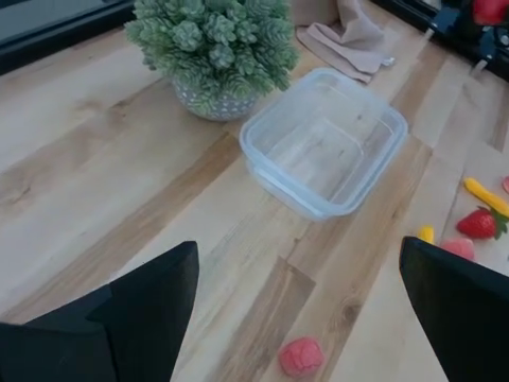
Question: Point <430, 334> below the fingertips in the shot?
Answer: Yes.

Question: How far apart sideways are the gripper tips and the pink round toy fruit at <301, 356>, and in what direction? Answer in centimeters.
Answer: About 1.4 centimeters right.

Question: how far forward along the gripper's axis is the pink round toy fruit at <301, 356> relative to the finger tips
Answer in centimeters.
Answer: Around 8.9 centimeters forward.

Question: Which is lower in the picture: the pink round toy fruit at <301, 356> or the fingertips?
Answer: In the picture, the pink round toy fruit at <301, 356> appears lower than the fingertips.

